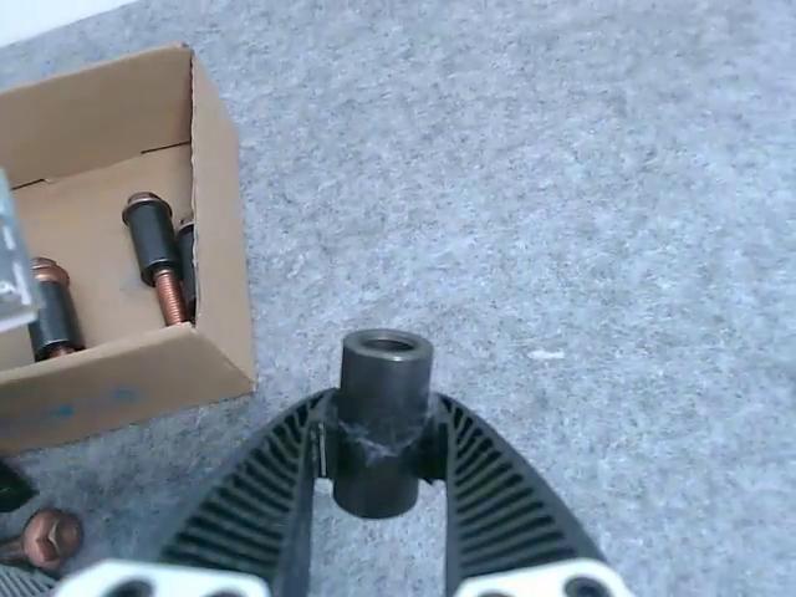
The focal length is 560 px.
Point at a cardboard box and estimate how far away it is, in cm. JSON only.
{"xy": [101, 133], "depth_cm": 27.3}
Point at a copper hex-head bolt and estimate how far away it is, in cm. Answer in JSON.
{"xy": [147, 214], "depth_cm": 24.6}
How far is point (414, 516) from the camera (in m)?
0.186
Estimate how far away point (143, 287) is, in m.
0.247
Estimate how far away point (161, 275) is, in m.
0.235
